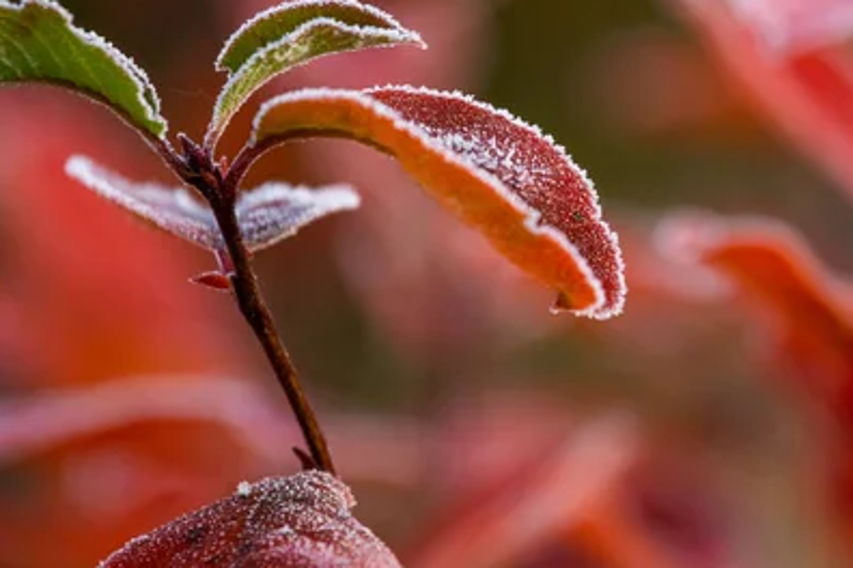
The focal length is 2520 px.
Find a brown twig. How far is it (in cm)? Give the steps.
Position in the image: (246, 282)
Edge pixels: (182, 136), (328, 472)
Apparent span = √((328 − 182)² + (472 − 136)²) = 366 px
True span ≈ 2.9 cm
Depth = focal length × true span ÷ apparent span = 2520 × 2.9 ÷ 366 = 20.0 cm
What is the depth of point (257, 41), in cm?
19.8
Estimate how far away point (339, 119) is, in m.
0.20
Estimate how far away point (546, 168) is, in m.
0.20
